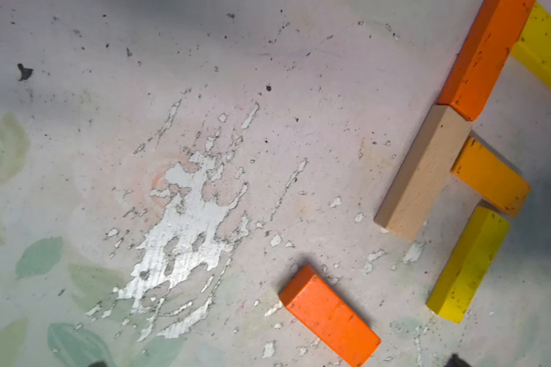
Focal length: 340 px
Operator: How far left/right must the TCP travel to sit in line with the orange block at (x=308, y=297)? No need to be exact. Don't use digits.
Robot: right twenty-one millimetres
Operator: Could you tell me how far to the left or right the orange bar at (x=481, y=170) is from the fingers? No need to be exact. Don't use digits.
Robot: right one hundred fifty-three millimetres
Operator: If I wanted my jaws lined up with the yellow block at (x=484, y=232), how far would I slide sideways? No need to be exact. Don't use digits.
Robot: right one hundred sixty-six millimetres
